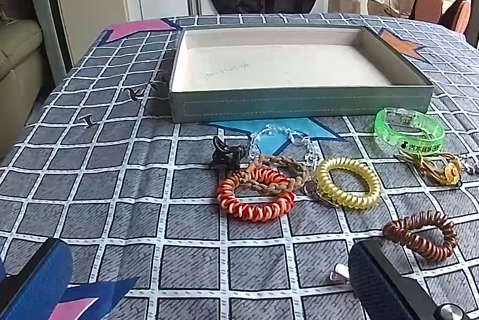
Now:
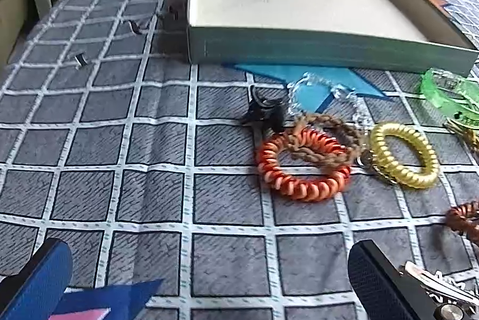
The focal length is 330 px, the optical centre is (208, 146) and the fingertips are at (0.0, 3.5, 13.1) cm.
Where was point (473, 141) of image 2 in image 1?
[421, 166]
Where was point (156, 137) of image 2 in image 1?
[143, 179]
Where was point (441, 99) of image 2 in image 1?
[390, 133]
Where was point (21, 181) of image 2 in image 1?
[38, 211]
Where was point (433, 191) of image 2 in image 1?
[374, 210]
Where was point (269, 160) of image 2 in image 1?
[226, 191]
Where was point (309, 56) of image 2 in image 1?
[274, 111]
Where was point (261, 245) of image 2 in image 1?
[216, 254]
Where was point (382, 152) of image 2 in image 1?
[324, 181]
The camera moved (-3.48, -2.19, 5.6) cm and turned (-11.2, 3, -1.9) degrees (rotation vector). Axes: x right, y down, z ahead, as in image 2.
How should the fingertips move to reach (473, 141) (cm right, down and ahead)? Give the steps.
Same point in image 1: (421, 166)
Lens distortion: too large to triangulate
Depth ≈ 19.6 cm
Right of the camera ≈ 20.7 cm
Down from the camera ≈ -0.4 cm
Offset = (right, down, depth) - fingertips = (20.7, -0.4, 19.6) - (0.0, 3.5, 13.1) = (20.7, -3.9, 6.5) cm
Is that point where the fingertips would close? no
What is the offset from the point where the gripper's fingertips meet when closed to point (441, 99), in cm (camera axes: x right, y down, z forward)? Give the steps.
Same point in image 1: (390, 133)
Lens distortion: too large to triangulate
Depth ≈ 21.2 cm
Right of the camera ≈ 18.5 cm
Down from the camera ≈ -3.7 cm
Offset = (right, down, depth) - fingertips = (18.5, -3.7, 21.2) - (0.0, 3.5, 13.1) = (18.5, -7.2, 8.1) cm
Is that point where the fingertips would close? no
